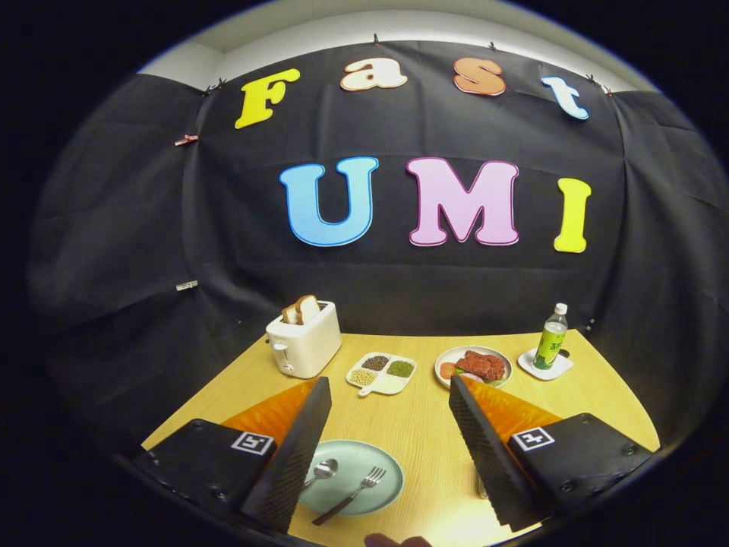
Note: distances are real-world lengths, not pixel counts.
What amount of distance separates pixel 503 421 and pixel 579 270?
94.7 centimetres

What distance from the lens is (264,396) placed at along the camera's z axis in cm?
52.4

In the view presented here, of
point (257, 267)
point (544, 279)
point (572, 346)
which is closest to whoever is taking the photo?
point (572, 346)

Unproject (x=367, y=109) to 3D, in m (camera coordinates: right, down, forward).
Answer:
(-0.011, -0.622, 0.648)

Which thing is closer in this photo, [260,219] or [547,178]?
[547,178]

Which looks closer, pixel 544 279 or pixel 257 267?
pixel 544 279

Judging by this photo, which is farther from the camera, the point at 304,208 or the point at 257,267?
the point at 257,267

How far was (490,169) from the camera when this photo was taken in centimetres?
64.1

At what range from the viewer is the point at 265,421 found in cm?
8.9

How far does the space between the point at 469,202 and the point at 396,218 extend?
237 millimetres

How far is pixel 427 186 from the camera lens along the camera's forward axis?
0.70 meters

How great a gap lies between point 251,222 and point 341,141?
0.45 meters

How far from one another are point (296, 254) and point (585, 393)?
0.99 meters

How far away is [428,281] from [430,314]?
0.455 feet

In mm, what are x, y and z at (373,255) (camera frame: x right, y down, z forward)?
(27, -66, 796)

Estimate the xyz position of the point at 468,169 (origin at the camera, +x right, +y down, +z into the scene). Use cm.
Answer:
(31.0, -37.2, 65.6)

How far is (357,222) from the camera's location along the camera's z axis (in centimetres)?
77.3

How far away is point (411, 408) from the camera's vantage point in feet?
1.53

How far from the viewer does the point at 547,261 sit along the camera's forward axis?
2.259 feet

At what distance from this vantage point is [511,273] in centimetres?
72.7

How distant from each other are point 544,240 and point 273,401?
2.894 ft

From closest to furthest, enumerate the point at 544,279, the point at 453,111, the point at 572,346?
1. the point at 572,346
2. the point at 453,111
3. the point at 544,279

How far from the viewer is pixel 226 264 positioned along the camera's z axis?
0.92 meters
